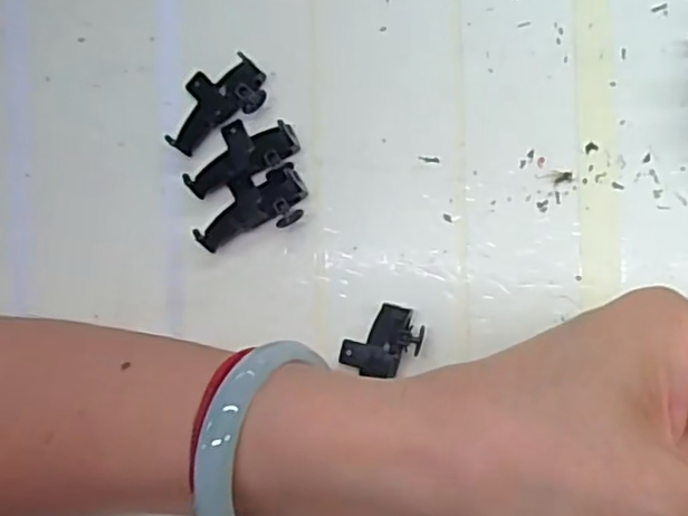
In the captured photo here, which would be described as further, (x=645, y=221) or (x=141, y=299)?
(x=141, y=299)

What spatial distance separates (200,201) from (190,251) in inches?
0.74

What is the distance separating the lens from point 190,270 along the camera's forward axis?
270mm

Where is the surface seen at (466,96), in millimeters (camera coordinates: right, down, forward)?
(43, -56, 247)

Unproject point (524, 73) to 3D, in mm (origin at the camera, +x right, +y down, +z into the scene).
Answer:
(63, -64, 242)

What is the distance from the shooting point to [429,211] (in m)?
0.247

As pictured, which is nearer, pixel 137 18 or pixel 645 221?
pixel 645 221

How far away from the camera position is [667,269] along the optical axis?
222 mm

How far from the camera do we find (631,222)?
8.91 inches

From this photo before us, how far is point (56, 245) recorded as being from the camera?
289 mm

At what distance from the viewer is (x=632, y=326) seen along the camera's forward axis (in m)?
0.161

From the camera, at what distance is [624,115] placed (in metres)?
0.231

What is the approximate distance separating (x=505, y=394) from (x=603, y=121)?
12.0cm

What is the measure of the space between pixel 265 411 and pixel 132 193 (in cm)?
13.2

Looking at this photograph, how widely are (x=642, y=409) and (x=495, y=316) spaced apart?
8.8 cm

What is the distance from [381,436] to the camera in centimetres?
16.4

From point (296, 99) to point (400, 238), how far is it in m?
0.065

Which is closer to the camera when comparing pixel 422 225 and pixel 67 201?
pixel 422 225

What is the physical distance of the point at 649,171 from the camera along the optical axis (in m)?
0.227

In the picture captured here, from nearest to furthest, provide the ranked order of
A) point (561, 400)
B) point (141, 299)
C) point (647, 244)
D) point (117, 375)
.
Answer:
point (561, 400)
point (117, 375)
point (647, 244)
point (141, 299)

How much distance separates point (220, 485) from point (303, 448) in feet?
0.073

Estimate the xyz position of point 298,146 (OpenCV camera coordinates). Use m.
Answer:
(-0.015, -0.039, 0.261)

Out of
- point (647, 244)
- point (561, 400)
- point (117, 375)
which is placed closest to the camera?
point (561, 400)
